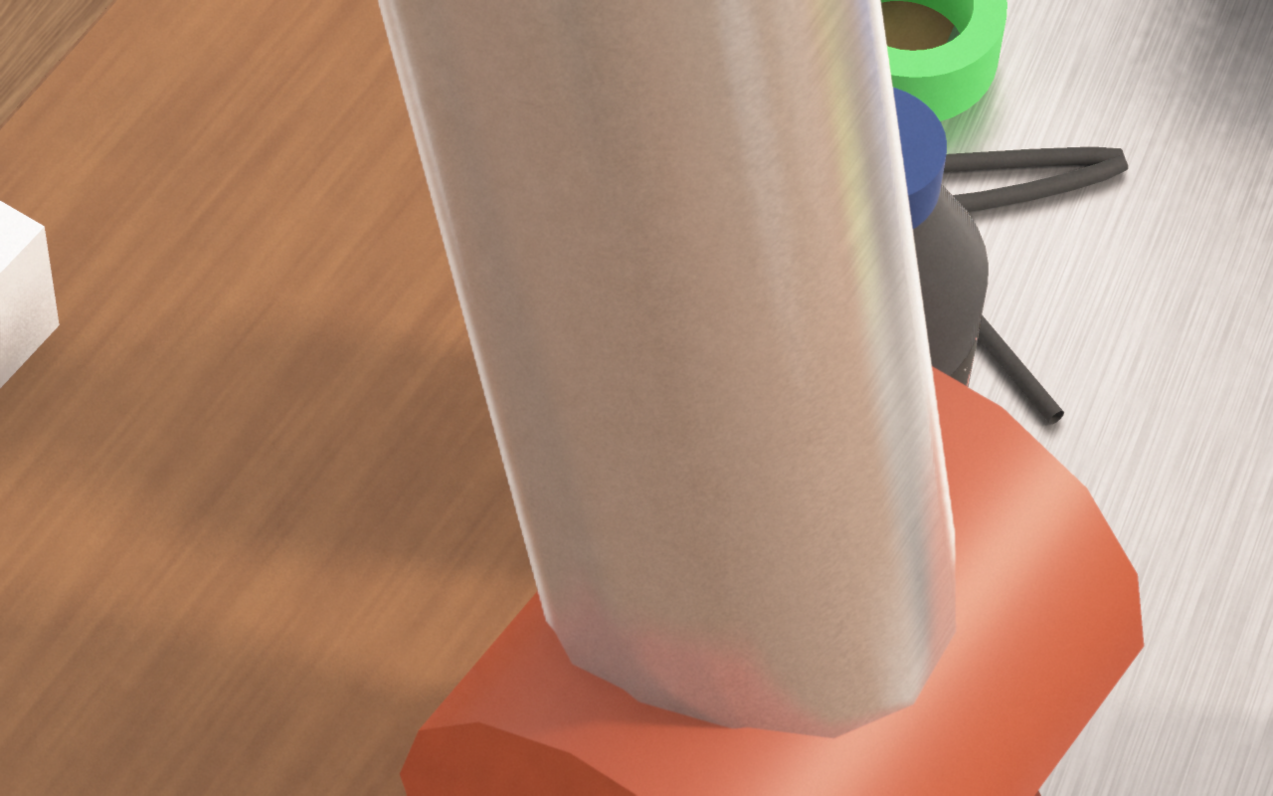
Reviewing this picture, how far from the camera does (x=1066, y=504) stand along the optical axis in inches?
27.90

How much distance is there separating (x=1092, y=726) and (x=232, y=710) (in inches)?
7.53

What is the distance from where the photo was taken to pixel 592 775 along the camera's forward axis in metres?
0.666

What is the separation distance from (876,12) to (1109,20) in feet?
1.249

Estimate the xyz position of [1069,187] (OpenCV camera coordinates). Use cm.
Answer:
(10.6, -5.1, 92.9)

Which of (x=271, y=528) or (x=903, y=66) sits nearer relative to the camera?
(x=271, y=528)

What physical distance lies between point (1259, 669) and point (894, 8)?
0.677ft

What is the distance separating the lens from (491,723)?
678 millimetres

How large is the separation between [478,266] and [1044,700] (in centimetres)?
16.4

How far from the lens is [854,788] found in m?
0.674

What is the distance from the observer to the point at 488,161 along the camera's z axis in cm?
57.6

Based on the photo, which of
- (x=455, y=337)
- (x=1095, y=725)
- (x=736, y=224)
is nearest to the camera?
(x=736, y=224)

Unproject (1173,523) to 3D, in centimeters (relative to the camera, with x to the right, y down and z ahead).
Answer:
(12.4, 2.9, 87.8)

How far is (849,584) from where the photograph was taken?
0.650 metres

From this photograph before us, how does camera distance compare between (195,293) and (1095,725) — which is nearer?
(1095,725)

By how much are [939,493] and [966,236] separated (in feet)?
0.443

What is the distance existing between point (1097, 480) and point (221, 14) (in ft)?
0.823

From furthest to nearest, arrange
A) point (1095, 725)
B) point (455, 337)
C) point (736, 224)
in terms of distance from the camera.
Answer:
1. point (455, 337)
2. point (1095, 725)
3. point (736, 224)

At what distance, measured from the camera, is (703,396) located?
60.5cm

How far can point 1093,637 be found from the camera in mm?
714

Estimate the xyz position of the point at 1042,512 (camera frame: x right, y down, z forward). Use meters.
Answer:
(0.075, 0.021, 0.706)

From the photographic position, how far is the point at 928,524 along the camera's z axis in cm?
66.4
